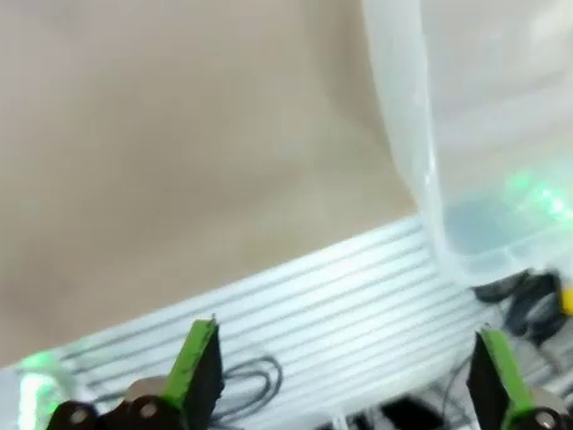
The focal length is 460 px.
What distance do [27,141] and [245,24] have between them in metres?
0.142

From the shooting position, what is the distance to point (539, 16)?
0.264m

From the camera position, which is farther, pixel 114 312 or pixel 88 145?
pixel 114 312

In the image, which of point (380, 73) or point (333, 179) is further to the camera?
point (333, 179)

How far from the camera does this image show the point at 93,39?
0.714 ft

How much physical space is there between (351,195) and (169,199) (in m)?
0.121

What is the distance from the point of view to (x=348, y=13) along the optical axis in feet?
0.794

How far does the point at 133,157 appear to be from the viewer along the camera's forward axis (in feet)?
0.847

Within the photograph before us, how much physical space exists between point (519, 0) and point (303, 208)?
20.7 cm

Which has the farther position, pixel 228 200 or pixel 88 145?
pixel 228 200

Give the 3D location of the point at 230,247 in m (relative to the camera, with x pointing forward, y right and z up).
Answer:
(0.308, -0.038, -0.022)

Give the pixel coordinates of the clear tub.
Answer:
[535,79]

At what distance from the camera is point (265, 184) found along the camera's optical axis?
0.289 metres

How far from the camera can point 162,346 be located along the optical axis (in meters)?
0.523

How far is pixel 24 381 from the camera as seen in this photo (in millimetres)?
476

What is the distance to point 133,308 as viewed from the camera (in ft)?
1.040

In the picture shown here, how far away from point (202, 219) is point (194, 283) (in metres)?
0.054

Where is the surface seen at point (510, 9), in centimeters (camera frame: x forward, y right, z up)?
(25.8, 14.7, 13.9)
